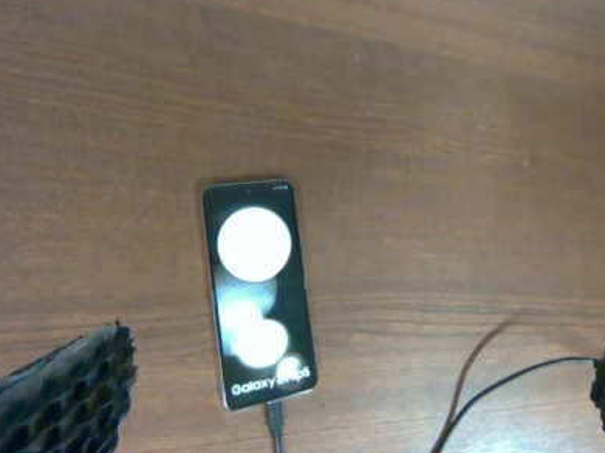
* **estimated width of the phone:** 70 millimeters.
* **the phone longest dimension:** 165 millimeters.
